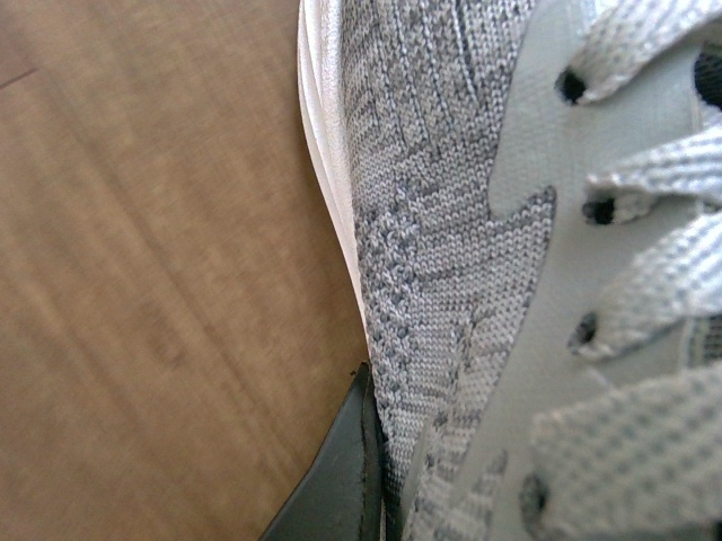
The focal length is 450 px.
1. Along the viewing direction, how far away is the surface at (420, 156)? [millimeters]
71
2. From the camera's point of view, is the surface at (276, 274) more than 200 mm away?
no
3. Estimate the camera's range to the surface at (348, 52). [millimeters]
85
4. Is it the case that the surface at (88, 117) is closer to the camera than the surface at (445, 126)?
no
5. What is the depth value of the surface at (232, 233)? [millimeters]
126
6. Along the viewing direction, how far away is the surface at (382, 331)? [millimeters]
81
7. Estimate how far the surface at (420, 156) lies from the surface at (348, 52) in the physical scene. [millimeters]
30
